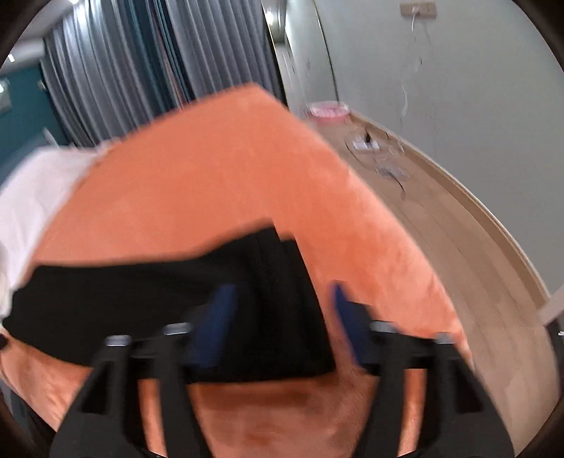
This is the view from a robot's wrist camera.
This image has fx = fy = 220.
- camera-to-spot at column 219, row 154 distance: 14.5in.
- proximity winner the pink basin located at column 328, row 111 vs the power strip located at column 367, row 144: The power strip.
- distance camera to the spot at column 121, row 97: 56.1in.
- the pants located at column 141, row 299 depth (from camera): 6.2in.
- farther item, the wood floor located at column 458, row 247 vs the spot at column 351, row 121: The spot at column 351, row 121.
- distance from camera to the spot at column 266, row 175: 10.6in.
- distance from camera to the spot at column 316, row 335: 4.7in.
